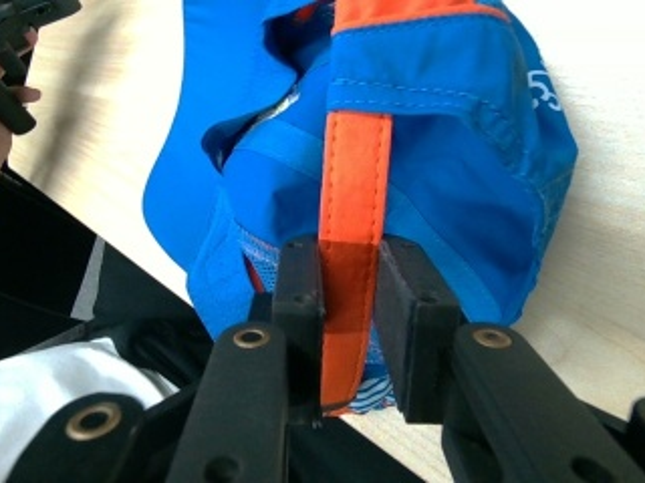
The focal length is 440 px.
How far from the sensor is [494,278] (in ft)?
0.381

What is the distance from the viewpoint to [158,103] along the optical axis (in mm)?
312

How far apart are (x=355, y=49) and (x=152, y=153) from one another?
251 millimetres

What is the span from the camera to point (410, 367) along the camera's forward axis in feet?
0.254

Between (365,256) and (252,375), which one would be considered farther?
(365,256)

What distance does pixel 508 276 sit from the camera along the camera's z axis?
114 mm

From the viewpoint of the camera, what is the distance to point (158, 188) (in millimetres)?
278

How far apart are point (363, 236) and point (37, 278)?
1322mm

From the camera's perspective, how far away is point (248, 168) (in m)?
0.149

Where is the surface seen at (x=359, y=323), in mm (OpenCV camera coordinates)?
(9, 20, 110)

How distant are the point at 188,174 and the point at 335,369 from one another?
18.9cm

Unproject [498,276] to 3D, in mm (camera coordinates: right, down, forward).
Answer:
(46, 9, 115)

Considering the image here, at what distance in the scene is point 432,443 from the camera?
6.15 inches

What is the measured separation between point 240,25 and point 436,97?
197 mm

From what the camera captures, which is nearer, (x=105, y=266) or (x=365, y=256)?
(x=365, y=256)

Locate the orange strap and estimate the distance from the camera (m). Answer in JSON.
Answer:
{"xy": [353, 182], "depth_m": 0.098}

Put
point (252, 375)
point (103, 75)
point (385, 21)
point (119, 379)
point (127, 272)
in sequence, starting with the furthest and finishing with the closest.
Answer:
point (127, 272) → point (103, 75) → point (119, 379) → point (385, 21) → point (252, 375)

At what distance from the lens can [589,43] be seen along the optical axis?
0.464 ft
